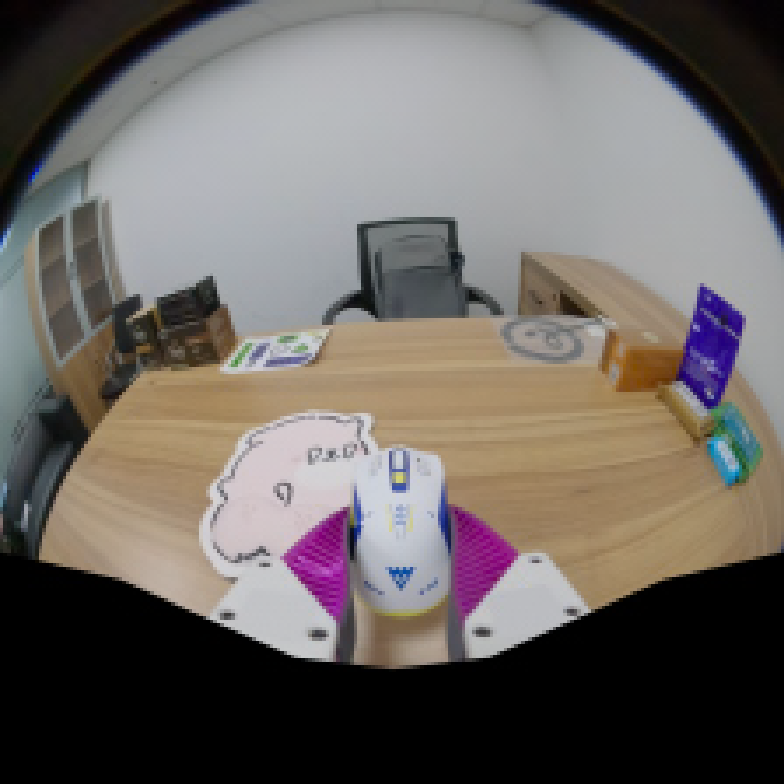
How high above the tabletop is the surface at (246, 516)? around 1.6 centimetres
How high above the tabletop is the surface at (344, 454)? around 0.0 centimetres
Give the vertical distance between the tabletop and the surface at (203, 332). around 7.4 centimetres
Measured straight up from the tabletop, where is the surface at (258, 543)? around 1.7 centimetres
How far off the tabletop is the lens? around 25.1 centimetres
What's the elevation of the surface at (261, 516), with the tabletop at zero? around 1.7 centimetres
